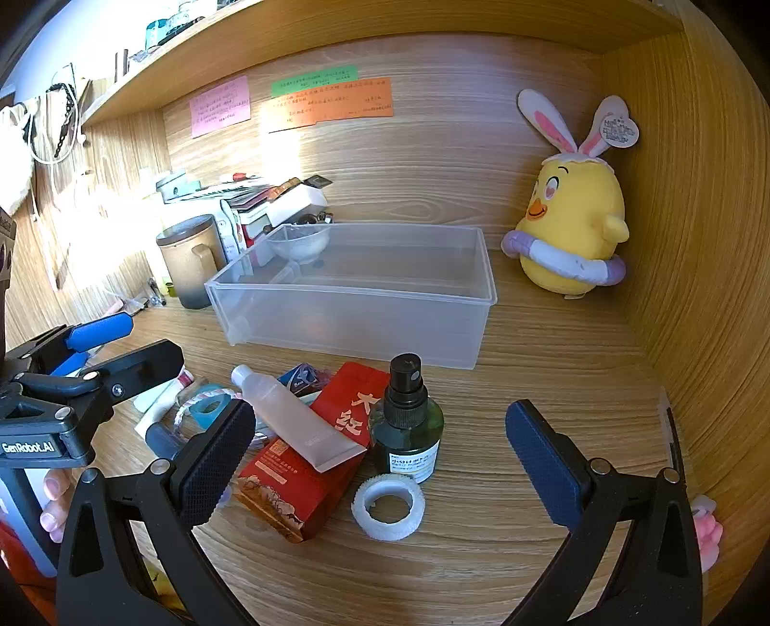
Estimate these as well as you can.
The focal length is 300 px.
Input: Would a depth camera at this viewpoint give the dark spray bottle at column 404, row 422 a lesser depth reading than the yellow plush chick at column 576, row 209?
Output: Yes.
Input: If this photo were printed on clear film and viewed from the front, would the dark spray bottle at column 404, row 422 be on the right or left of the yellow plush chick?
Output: Left.
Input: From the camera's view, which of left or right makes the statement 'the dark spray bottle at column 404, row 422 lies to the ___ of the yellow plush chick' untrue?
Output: Right.
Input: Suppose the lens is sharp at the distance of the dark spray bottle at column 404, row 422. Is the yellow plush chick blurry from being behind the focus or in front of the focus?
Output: Behind the focus.
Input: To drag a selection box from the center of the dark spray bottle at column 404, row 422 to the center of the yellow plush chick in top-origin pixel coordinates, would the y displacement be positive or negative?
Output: Negative.
